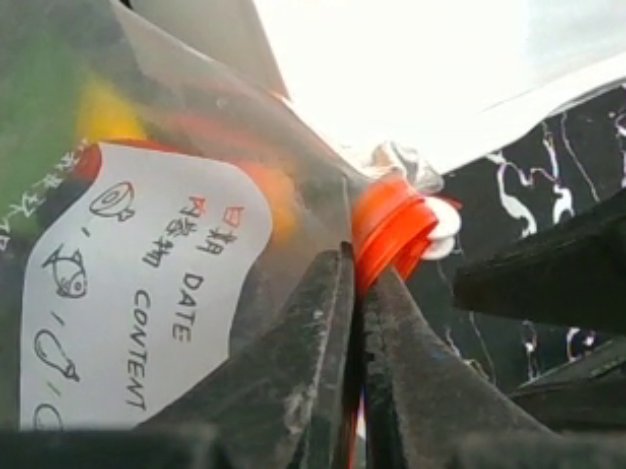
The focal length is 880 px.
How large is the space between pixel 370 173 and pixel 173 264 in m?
0.042

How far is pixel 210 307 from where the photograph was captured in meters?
0.158

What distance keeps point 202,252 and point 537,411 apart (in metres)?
0.105

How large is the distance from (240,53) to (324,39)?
16.0cm

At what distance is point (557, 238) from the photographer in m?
0.246

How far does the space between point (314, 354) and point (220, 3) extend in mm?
239

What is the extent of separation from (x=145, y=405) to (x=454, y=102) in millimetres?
383

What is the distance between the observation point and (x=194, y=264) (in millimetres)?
162

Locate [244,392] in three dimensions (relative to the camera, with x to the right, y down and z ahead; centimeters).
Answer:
(-0.6, 1.6, 8.9)

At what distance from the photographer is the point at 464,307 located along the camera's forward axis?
0.268 meters

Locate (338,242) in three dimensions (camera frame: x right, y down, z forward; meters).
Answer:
(0.005, 0.001, 0.146)

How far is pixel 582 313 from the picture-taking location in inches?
10.34

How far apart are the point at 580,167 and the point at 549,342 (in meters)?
0.120

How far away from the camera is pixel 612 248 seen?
241mm

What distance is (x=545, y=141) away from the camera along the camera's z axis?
0.561m

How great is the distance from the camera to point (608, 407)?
0.207 metres

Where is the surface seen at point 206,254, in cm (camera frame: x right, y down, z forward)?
(-1.9, 0.3, 16.2)

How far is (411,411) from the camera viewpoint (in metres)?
0.083
